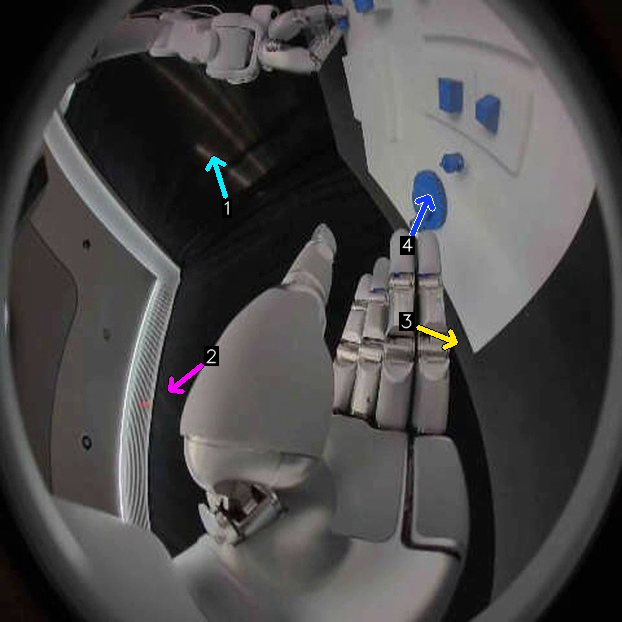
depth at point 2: 94.2 cm.
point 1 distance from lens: 81.9 cm.
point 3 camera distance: 24.0 cm.
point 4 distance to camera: 15.9 cm.
